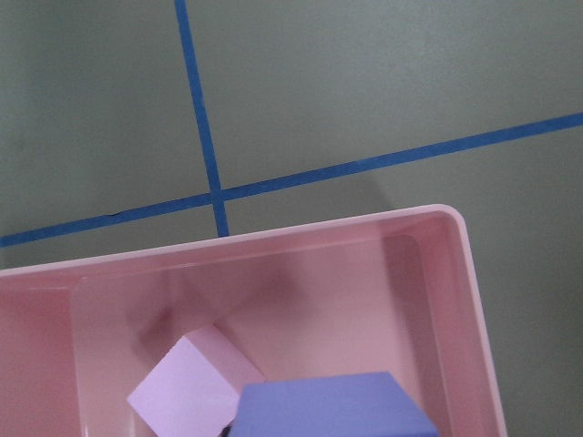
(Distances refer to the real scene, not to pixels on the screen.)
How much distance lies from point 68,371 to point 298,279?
211 millimetres

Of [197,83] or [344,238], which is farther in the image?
[197,83]

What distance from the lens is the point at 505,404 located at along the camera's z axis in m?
0.319

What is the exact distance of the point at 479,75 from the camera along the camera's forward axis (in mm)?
344

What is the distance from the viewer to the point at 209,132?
372 mm

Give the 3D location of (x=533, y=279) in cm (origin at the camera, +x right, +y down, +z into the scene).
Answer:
(18.7, 4.8, 32.5)

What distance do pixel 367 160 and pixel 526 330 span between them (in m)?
0.179

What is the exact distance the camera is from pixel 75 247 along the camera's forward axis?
1.250 ft

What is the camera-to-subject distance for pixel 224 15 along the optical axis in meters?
0.381

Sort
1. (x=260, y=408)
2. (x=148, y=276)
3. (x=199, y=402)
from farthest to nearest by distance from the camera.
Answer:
(x=148, y=276) → (x=199, y=402) → (x=260, y=408)

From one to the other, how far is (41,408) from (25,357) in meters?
0.043

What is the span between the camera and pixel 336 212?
350 millimetres

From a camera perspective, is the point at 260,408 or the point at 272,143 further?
the point at 272,143

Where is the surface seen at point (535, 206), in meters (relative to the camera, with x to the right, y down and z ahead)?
(0.191, -0.009, 0.329)

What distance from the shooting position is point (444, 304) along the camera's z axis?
0.974 feet

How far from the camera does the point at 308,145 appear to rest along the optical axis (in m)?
0.359

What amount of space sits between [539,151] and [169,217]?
0.309 metres

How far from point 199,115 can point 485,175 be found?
0.811 ft

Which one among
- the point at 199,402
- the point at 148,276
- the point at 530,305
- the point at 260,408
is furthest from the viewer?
the point at 148,276

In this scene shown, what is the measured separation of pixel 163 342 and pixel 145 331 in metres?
0.019

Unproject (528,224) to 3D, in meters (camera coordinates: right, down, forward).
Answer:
(0.186, 0.005, 0.329)

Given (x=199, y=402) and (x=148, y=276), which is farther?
(x=148, y=276)

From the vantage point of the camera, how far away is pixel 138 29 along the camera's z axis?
1.286 ft
